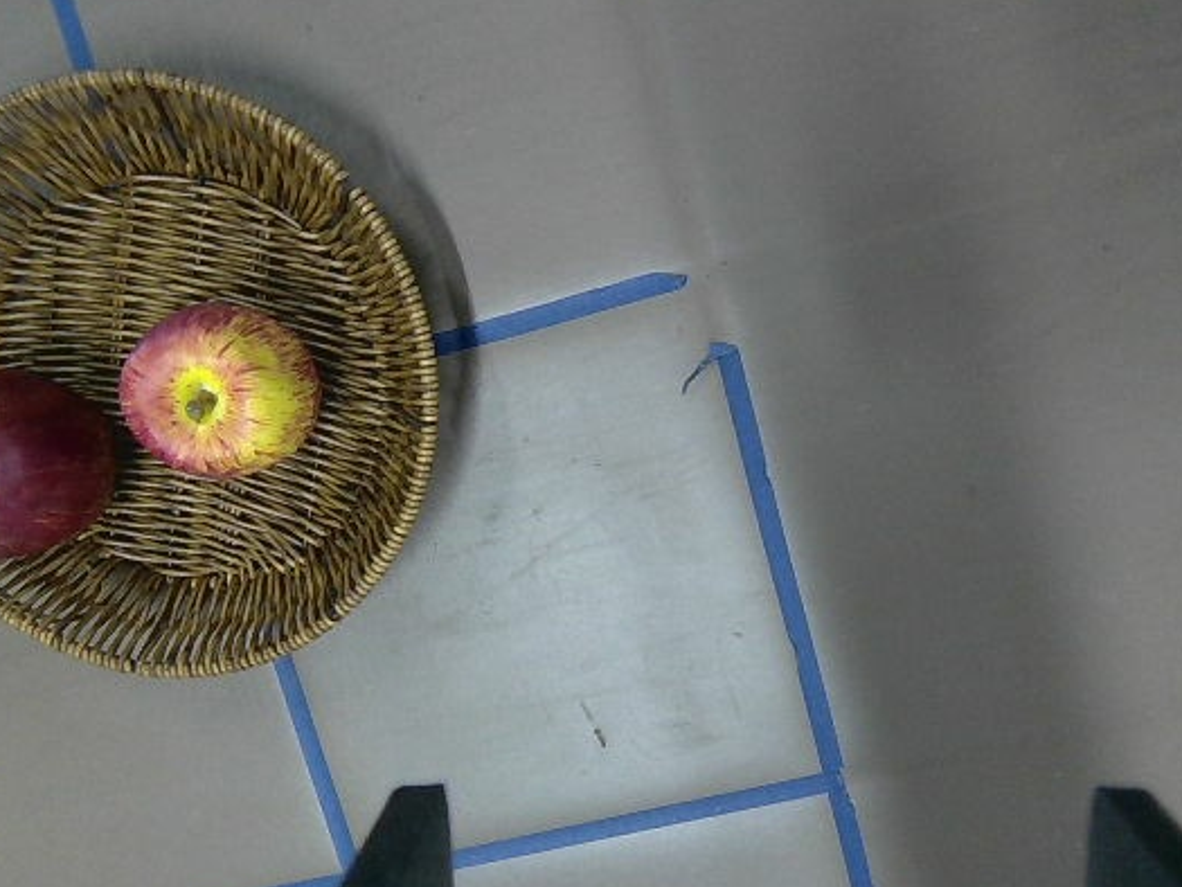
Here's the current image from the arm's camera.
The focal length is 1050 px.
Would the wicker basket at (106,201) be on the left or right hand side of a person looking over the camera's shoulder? left
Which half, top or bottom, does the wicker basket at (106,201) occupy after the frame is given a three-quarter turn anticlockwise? top
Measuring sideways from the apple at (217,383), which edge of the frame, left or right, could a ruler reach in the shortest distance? left
